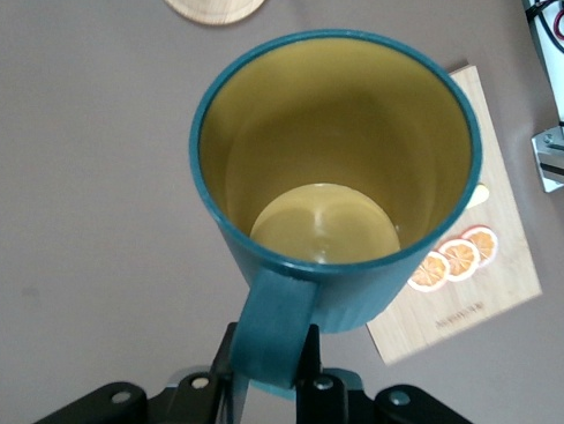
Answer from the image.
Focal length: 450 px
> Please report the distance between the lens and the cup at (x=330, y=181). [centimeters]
22.2
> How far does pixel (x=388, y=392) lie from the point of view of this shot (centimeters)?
11.4
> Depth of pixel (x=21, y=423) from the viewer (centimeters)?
60.5
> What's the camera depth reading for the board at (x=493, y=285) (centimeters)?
59.9
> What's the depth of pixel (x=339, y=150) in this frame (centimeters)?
19.8
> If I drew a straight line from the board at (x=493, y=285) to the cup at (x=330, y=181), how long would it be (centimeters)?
47.5
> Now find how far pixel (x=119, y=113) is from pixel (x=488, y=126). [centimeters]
43.8
